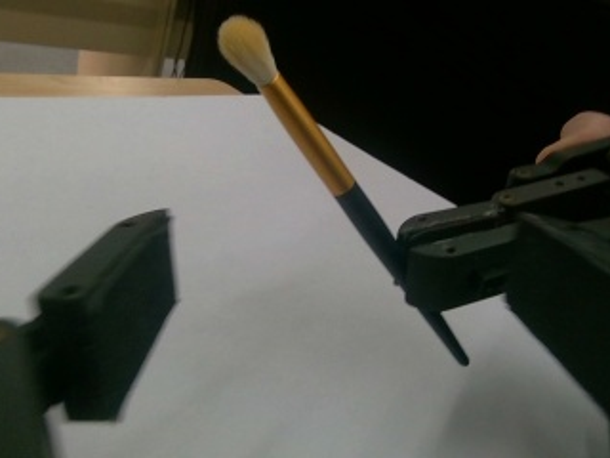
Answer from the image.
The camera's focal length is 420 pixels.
Relative to the camera, the spot at (433, 176) sits at a depth of 1158 millimetres.
Between the spot at (153, 312) and the spot at (206, 159), the object deeper in the scene is the spot at (206, 159).
From the viewpoint of this photo, the spot at (393, 325) is 286 millimetres away.
The depth of the spot at (117, 329) is 75 millimetres.
The spot at (338, 338) sits 255 millimetres from the camera.
